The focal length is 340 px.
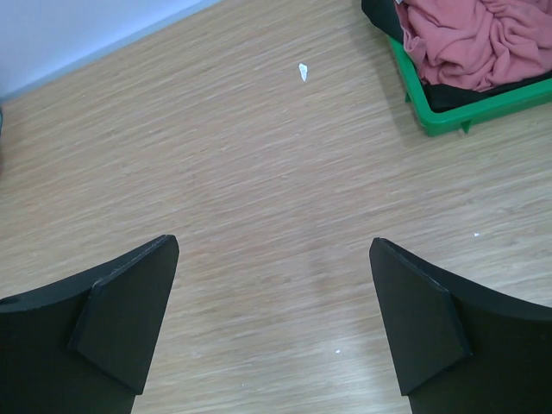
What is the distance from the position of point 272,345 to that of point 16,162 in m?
0.54

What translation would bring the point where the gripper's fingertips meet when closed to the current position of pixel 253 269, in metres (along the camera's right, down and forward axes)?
(-0.026, 0.056, 0.249)

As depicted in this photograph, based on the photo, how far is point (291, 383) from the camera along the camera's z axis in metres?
0.35

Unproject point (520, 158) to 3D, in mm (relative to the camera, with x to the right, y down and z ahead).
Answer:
(252, -50, 347)

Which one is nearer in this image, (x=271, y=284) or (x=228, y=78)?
(x=271, y=284)

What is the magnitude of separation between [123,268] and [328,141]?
1.134 feet

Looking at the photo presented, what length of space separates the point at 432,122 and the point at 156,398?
16.77 inches

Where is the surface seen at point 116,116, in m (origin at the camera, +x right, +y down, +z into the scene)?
(-0.257, -0.143, 0.534)

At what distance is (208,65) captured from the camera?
0.51m

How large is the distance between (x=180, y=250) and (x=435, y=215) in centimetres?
30.6

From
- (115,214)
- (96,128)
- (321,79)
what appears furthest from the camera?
(96,128)

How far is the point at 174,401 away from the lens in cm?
38.3

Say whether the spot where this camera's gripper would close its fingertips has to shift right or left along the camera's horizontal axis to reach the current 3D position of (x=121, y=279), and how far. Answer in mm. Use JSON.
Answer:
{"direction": "left", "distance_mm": 43}

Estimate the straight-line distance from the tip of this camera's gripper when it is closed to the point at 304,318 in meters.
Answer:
0.24

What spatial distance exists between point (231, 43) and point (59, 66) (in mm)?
343

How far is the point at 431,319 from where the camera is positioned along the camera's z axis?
0.302ft

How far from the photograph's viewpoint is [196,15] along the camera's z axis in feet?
1.79

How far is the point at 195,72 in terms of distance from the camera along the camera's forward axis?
1.673 feet

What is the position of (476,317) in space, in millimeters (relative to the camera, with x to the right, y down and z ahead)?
(43, 24, 72)

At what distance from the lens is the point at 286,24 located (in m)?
0.48

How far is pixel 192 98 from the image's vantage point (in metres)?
0.50

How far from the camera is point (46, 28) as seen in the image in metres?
0.55

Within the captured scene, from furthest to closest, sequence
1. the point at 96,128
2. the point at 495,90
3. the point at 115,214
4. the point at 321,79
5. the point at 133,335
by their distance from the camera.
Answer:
the point at 96,128
the point at 115,214
the point at 321,79
the point at 495,90
the point at 133,335

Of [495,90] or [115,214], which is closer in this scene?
[495,90]

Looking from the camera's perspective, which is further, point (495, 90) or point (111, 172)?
point (111, 172)

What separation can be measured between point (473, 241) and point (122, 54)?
0.59m

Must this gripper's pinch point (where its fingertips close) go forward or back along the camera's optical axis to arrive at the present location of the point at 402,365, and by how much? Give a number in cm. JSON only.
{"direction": "back", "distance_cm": 3.6}
